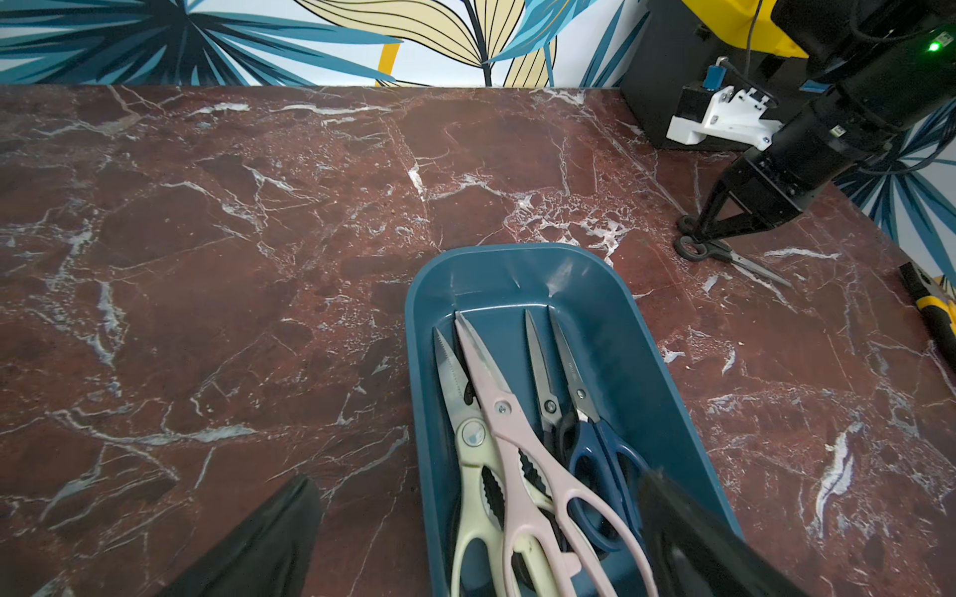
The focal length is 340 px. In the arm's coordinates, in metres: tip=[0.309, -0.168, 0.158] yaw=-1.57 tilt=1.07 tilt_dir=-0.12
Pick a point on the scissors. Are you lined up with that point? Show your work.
Scissors: pixel (513, 434)
Spot straight below the gripper: (441, 505)
Error right in the picture: about 0.047 m
Error up in the picture: about 0.039 m
Picture right, in the arm's axes = (cos(yaw), sin(yaw)) = (cos(-1.57), sin(-1.57)) = (0.001, -1.000)
Picture up, in the arm's axes = (-sin(yaw), cos(yaw)) = (1.000, 0.001)
Move = error right * picture right + error up * picture up = 0.047 * (0.001, -1.000) + 0.039 * (1.000, 0.001) = (0.039, -0.047) m
Target = tip + move = (0.309, -0.168) + (0.039, -0.047) = (0.348, -0.215) m
Distance to move = sqrt(0.039^2 + (-0.047)^2) = 0.061 m
Lined up (within 0.02 m)? 0.061 >= 0.02, so no
